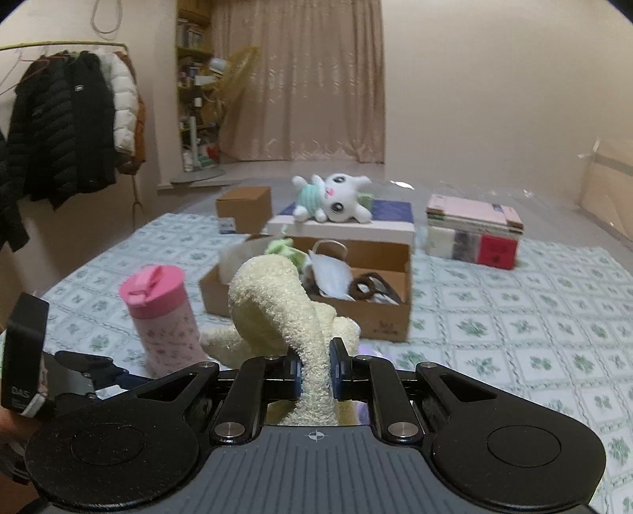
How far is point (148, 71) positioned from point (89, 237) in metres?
1.107

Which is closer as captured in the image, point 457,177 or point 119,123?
point 119,123

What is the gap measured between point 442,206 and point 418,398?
0.657 metres

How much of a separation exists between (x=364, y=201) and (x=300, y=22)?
1.996m

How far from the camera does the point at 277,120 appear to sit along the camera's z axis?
2101mm

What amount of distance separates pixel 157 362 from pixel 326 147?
2114 mm

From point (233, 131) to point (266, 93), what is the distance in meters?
0.420

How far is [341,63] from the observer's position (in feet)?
5.858

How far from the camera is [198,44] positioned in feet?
5.807

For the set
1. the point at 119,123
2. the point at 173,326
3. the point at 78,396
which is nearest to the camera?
the point at 78,396

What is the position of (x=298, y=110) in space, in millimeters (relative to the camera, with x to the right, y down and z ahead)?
(-130, -1252, 2027)

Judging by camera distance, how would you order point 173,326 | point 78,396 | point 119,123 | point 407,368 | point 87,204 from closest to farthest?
point 78,396, point 173,326, point 407,368, point 119,123, point 87,204

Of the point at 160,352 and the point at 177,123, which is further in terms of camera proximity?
the point at 177,123

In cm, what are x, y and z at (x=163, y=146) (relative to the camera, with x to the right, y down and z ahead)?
(-103.1, -86.3, 169.1)

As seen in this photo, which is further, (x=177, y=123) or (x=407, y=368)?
(x=177, y=123)

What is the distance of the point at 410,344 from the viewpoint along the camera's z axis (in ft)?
1.322

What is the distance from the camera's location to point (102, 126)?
2.933 ft

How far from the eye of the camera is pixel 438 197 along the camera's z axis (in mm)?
718

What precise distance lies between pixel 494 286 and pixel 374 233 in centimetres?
29.0

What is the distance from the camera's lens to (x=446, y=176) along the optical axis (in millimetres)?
1349

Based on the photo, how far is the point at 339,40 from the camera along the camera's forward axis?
5.551 ft

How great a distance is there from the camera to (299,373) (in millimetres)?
96

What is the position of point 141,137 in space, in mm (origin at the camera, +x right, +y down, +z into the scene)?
(-867, -682, 1182)
